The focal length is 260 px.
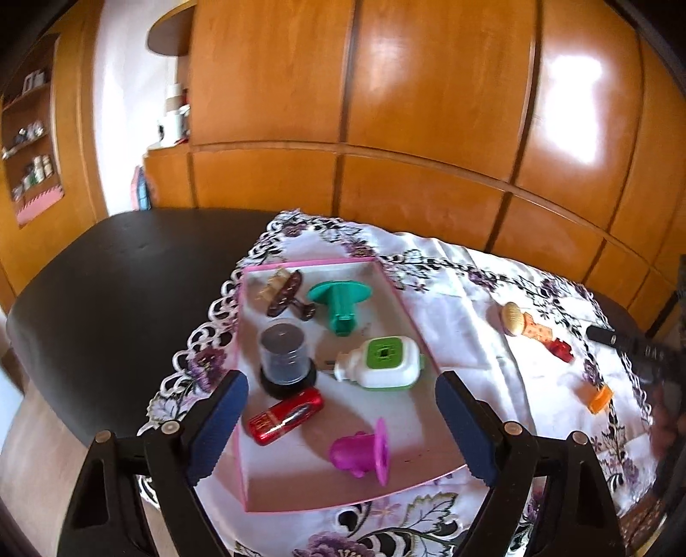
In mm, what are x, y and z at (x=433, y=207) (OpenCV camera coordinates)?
(206, -206, 537)

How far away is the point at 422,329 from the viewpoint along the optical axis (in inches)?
12.79

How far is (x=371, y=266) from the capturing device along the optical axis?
15.08 inches

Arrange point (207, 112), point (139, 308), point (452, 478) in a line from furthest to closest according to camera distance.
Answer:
point (207, 112) > point (139, 308) > point (452, 478)

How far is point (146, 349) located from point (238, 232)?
0.993 feet

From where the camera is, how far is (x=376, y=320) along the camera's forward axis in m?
0.33

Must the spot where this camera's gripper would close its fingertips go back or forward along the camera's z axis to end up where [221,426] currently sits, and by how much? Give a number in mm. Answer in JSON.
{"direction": "back", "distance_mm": 49}

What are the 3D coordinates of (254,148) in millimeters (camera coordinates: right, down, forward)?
(-196, -344, 503)

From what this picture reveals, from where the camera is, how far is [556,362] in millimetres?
303

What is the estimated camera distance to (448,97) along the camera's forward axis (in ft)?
1.23

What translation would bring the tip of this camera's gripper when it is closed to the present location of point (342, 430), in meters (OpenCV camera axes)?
(0.001, 0.082, 0.086)

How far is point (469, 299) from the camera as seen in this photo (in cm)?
38.8

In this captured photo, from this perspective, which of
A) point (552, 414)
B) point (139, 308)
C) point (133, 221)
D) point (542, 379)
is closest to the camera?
point (552, 414)

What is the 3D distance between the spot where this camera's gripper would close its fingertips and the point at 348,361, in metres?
0.11

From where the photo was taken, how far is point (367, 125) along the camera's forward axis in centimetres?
44.6

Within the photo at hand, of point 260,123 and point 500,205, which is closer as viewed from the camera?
point 260,123

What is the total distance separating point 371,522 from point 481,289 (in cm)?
39.2

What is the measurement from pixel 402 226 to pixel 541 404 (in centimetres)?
46.5

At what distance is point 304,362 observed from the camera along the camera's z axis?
0.23 metres

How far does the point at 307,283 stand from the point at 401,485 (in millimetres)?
279

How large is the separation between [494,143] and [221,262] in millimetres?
586

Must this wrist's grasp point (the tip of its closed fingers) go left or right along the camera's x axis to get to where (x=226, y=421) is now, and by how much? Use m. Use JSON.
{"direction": "left", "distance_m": 0.043}

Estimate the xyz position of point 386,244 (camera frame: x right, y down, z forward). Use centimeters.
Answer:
(8.7, -10.6, 48.7)

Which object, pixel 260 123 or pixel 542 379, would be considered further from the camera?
pixel 260 123

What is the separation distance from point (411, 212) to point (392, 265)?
0.650 feet

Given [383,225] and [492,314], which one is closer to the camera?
[492,314]

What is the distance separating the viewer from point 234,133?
0.48 metres
